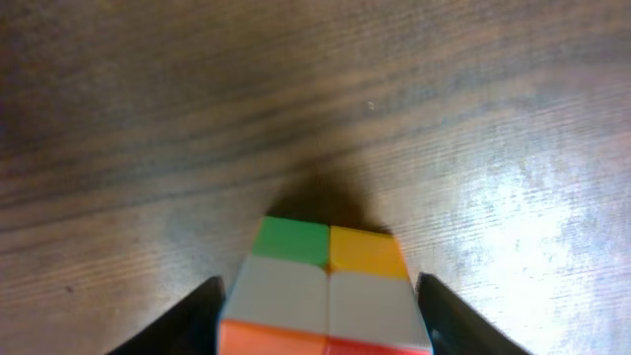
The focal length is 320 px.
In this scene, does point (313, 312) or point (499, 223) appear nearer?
point (313, 312)

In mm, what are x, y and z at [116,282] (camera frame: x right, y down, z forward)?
(-82, 44, 133)

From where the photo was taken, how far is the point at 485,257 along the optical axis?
0.12 metres

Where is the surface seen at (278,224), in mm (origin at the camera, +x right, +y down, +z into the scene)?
(-12, 17, 112)

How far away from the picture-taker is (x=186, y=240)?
0.12 meters

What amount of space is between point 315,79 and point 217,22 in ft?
0.11

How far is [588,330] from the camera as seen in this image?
0.13 m

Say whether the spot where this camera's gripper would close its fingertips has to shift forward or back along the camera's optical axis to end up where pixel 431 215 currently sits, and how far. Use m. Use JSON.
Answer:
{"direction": "forward", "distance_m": 0.020}

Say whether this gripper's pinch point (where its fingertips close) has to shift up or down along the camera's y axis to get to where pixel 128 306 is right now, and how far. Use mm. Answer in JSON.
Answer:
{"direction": "down", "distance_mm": 21}

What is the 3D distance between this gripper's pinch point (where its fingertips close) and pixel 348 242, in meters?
0.02

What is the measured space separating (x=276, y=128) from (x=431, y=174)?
55 millimetres

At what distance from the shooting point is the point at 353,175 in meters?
0.11

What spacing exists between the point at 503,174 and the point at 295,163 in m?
0.07

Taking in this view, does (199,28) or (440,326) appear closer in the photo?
(440,326)

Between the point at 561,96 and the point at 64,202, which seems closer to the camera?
the point at 561,96

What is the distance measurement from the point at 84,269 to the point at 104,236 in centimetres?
2.1

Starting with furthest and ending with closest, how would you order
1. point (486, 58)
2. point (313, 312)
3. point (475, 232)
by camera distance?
point (475, 232)
point (486, 58)
point (313, 312)

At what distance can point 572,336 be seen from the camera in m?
0.13

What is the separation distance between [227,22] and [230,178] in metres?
0.05

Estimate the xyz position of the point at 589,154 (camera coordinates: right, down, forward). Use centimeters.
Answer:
(9.1, -0.7, 10.4)

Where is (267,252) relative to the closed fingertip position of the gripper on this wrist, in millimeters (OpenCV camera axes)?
(-13, -12, 0)

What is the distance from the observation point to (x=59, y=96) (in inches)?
4.18

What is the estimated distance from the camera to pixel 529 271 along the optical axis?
0.12 metres

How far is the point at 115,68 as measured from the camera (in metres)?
0.10

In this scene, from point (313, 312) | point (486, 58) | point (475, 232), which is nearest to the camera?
point (313, 312)

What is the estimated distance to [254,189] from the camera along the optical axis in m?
0.12

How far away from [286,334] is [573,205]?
0.11 metres
